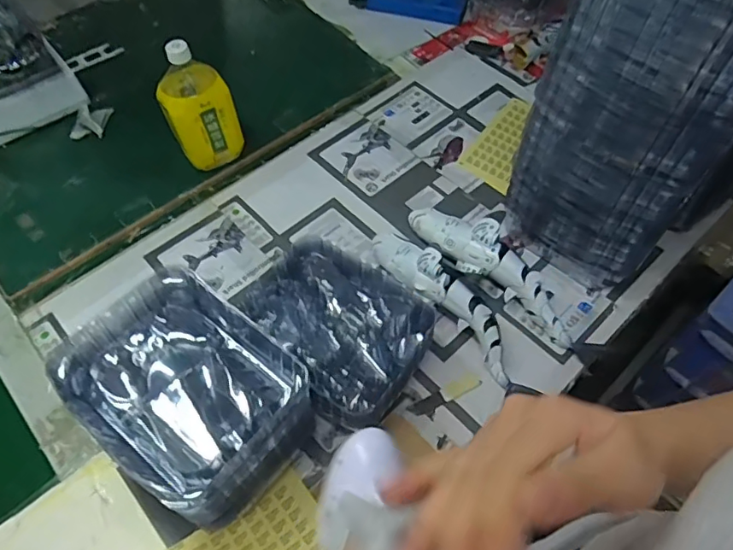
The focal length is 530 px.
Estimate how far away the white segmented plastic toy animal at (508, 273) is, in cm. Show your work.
Endpoints: (410, 212), (574, 343)
True size: about 29.2 cm
Apparent size = sqrt((574 - 410)^2 + (343 - 212)^2) = 210 px
Depth = focal length * true size / apparent size = 530 * 29.2 / 210 = 73.7 cm
